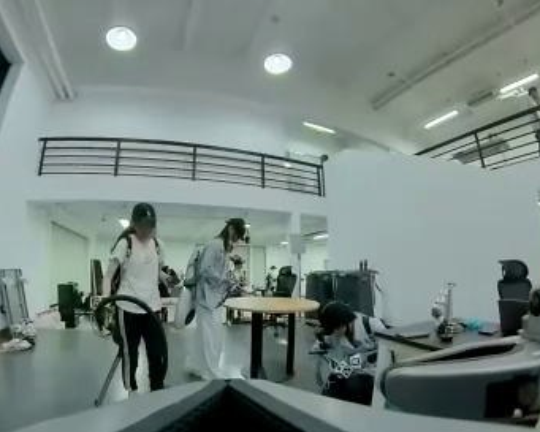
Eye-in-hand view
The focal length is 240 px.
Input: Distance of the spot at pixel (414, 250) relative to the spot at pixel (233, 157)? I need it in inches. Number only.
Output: 155.3
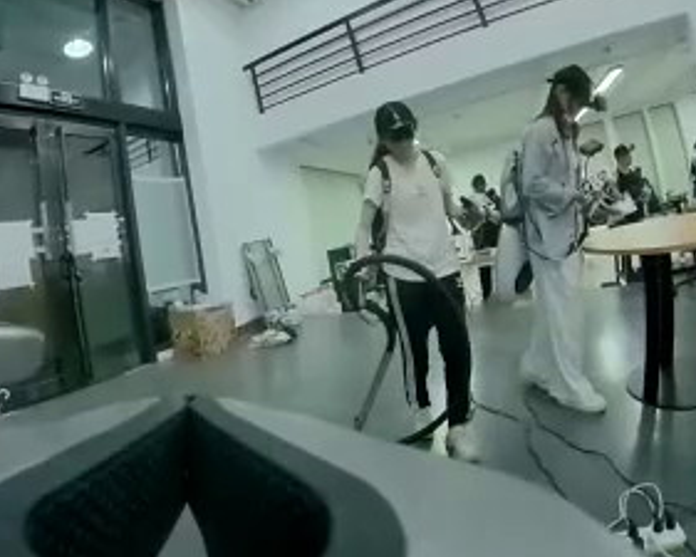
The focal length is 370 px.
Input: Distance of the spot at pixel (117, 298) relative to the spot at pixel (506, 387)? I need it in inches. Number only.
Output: 125.1
